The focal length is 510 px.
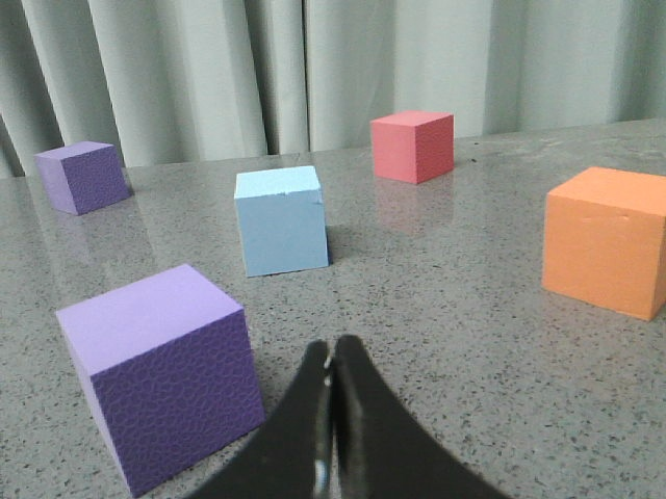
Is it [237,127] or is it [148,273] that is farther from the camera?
[237,127]

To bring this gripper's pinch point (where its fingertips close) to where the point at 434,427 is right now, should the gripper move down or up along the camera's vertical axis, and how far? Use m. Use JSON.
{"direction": "down", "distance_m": 0.050}

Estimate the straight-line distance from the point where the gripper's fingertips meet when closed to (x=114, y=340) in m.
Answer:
0.118

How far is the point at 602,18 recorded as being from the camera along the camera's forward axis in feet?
2.056

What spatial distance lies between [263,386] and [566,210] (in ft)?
0.621

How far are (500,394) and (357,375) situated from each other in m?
0.166

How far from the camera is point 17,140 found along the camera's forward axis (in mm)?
702

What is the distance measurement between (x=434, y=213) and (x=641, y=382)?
0.232 m

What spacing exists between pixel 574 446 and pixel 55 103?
71.3cm

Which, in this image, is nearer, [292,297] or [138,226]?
[292,297]

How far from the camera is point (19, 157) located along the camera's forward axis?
711 millimetres

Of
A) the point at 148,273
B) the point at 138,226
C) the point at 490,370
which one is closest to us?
the point at 490,370

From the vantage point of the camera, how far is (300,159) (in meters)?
0.652

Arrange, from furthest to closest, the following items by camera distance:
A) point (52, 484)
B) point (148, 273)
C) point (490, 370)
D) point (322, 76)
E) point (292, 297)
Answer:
1. point (322, 76)
2. point (148, 273)
3. point (292, 297)
4. point (490, 370)
5. point (52, 484)

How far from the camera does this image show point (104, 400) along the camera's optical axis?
0.184 m

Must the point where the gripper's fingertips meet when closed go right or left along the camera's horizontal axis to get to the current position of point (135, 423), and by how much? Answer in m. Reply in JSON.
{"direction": "left", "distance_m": 0.076}

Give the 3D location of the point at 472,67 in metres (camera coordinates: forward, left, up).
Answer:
(0.648, -0.180, 0.214)

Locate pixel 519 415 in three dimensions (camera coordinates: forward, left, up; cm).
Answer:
(22.4, -8.2, -7.7)

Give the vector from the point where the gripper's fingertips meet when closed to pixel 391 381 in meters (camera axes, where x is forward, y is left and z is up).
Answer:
(0.135, -0.027, -0.038)

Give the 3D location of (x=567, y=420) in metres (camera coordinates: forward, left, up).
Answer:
(0.219, -0.101, -0.078)

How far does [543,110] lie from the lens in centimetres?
69.2

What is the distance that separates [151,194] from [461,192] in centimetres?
33.4

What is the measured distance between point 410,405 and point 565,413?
2.59 inches

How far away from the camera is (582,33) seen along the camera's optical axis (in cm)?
64.0

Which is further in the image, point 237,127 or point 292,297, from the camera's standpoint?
point 237,127

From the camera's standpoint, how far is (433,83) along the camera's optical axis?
2.211 ft

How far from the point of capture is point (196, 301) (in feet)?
0.716
